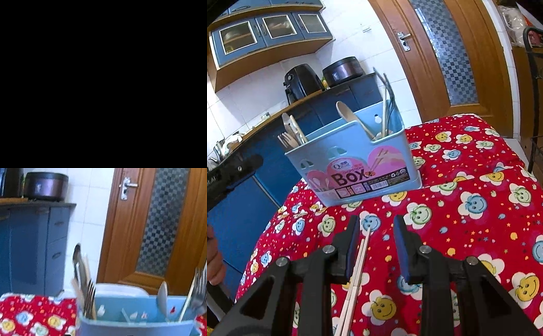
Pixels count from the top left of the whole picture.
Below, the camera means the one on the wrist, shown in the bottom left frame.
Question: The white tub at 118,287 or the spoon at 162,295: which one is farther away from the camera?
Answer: Farther: the white tub

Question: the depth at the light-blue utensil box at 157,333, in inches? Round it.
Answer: I'd say 7 in.

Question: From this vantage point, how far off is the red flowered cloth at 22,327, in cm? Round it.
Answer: Its depth is about 32 cm.

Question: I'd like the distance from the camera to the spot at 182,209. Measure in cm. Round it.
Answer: The camera is 129 cm from the spot at 182,209.

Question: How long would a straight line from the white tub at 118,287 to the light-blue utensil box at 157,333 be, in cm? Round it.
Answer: I'd say 21 cm.

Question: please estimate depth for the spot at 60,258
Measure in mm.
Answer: Around 1407 mm.

